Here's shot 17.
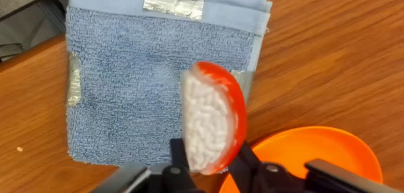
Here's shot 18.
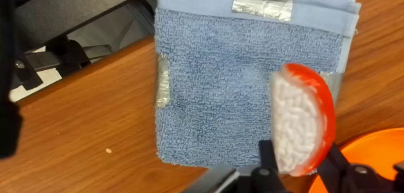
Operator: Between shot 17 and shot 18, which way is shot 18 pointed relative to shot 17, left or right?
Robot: left
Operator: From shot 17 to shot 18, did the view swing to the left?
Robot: yes
